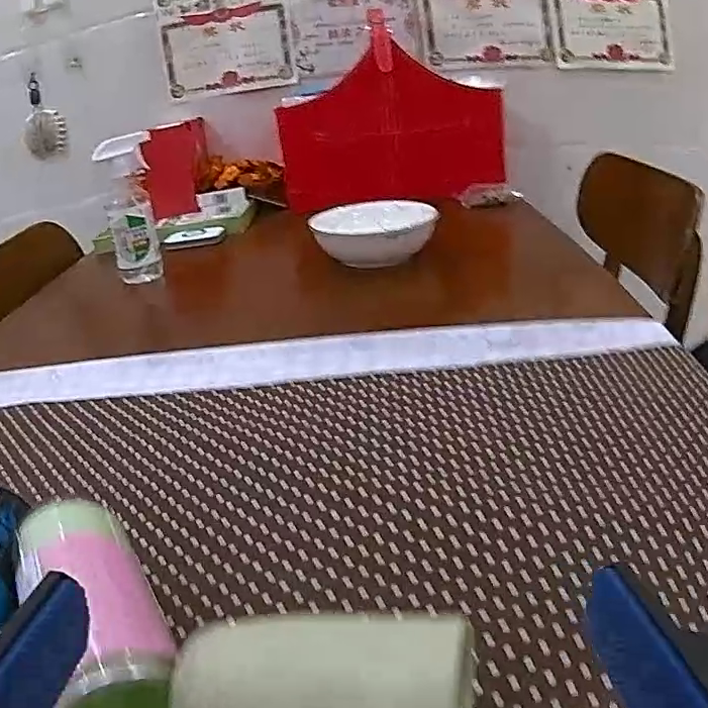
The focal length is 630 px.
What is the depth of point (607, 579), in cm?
10.3
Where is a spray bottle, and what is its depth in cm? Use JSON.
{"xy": [128, 209], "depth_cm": 82.7}
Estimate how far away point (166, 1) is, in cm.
109.6
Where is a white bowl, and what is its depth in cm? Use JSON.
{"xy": [364, 236], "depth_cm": 74.1}
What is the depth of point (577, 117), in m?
1.180
